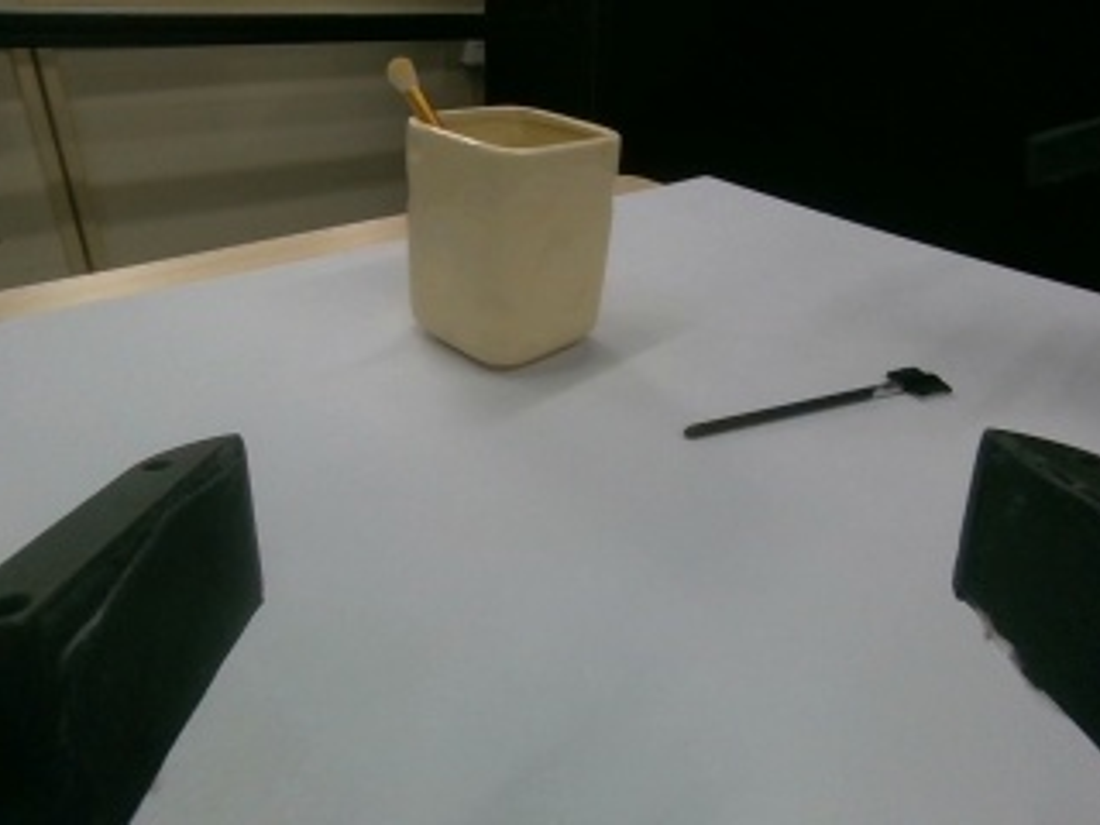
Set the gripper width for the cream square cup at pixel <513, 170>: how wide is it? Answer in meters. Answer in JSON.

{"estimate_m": 0.10}

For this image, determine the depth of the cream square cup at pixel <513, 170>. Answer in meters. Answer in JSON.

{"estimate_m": 0.32}

